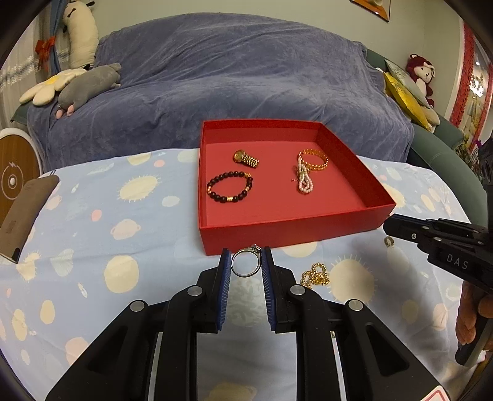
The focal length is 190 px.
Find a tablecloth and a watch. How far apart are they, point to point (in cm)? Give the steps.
Tablecloth: pixel (92, 234), depth ≈ 18.7 cm
Watch: pixel (246, 158), depth ≈ 30.1 cm
Gap in the image plane ≈ 23.0 cm
Depth gap = 30.1 - 18.7 = 11.4 cm
Total distance = √(gap in the image plane² + depth gap²) = √(23.0² + 11.4²) = 25.7 cm
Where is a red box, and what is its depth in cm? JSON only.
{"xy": [296, 228], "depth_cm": 18.2}
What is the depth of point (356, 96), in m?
0.826
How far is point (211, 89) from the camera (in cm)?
65.1
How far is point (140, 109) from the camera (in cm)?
60.1
